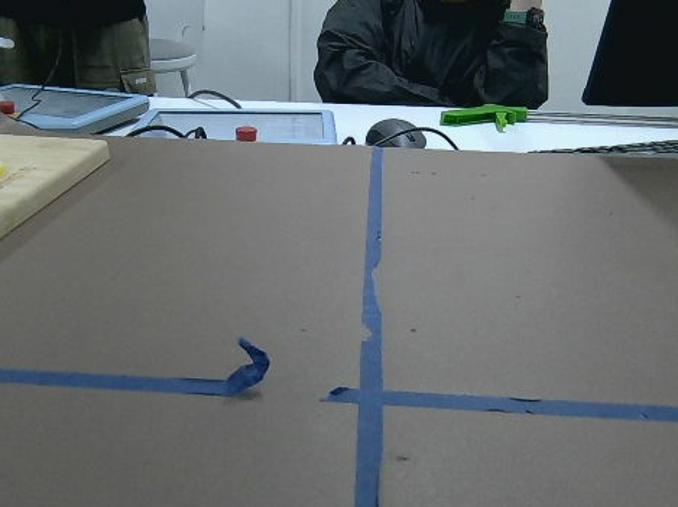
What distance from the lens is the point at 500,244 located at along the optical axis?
0.441 metres

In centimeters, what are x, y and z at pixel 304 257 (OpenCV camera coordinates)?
(-2.1, 0.3, 41.1)

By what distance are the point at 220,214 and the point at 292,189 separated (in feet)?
0.247

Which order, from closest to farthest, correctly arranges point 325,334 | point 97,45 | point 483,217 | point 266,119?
1. point 325,334
2. point 483,217
3. point 266,119
4. point 97,45

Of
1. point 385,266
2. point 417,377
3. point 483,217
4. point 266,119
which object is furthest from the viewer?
point 266,119

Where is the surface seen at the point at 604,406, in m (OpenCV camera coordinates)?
(0.113, 0.065, 0.285)

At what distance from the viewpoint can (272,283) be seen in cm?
37.9

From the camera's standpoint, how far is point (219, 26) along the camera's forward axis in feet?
8.055

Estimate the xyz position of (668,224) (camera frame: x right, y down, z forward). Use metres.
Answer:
(0.236, -0.021, 0.484)

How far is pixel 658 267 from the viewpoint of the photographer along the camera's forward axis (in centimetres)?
41.6

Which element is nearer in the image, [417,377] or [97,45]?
[417,377]

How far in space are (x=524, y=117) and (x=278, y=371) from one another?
1019mm

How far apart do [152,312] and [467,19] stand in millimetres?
1177

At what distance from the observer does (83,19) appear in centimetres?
155.3

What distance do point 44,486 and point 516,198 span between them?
0.403 meters

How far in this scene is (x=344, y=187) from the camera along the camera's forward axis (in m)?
0.538

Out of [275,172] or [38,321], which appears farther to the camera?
[275,172]

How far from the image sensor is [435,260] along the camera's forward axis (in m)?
0.414

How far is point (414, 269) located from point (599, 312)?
0.346 feet

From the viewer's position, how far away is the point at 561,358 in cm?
31.7

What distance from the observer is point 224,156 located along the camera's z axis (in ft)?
1.973

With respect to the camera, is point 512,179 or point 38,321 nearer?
point 38,321

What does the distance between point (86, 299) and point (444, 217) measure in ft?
0.832
